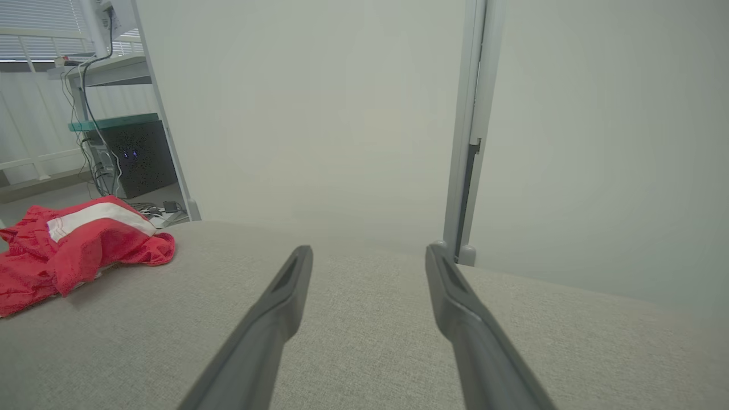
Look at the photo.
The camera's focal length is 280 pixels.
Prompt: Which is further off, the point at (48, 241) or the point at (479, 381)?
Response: the point at (48, 241)

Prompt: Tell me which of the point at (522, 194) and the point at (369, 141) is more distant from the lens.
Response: the point at (369, 141)

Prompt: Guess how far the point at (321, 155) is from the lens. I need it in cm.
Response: 78.9 cm

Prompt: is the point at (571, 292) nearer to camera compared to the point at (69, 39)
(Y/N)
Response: Y

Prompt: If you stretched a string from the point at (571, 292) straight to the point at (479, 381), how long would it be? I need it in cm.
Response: 39.6 cm

